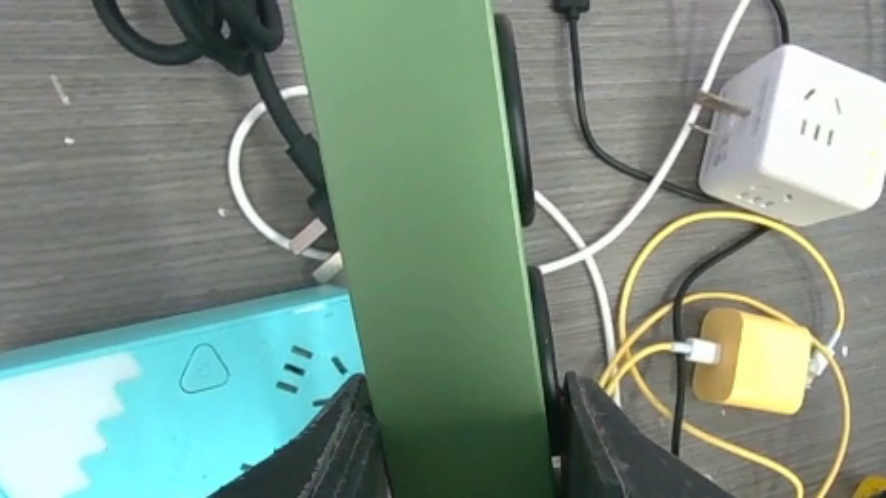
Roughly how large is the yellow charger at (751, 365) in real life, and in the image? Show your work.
True span ≈ 4.0 cm
Endpoints: (745, 406), (760, 316)
Span in pixels = √((760 - 745)² + (406 - 316)²) = 91 px
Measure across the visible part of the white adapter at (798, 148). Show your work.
True span ≈ 7.2 cm
Endpoints: (781, 219), (821, 55)
Span in pixels = √((821 - 781)² + (219 - 55)²) = 169 px
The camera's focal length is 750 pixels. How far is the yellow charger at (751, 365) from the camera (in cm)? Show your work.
Distance from the camera = focal length × true span / span in pixels = 750 × 4.0 / 91 = 33.0 cm
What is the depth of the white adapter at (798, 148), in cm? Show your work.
Distance from the camera = focal length × true span / span in pixels = 750 × 7.2 / 169 = 32.0 cm
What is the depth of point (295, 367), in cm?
25.1
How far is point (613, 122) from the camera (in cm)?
33.4
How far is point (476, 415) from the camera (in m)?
0.123
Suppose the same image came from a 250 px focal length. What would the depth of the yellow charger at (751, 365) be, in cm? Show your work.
Distance from the camera = focal length × true span / span in pixels = 250 × 4.0 / 91 = 11.0 cm
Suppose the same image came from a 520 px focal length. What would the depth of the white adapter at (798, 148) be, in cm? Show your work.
Distance from the camera = focal length × true span / span in pixels = 520 × 7.2 / 169 = 22.2 cm
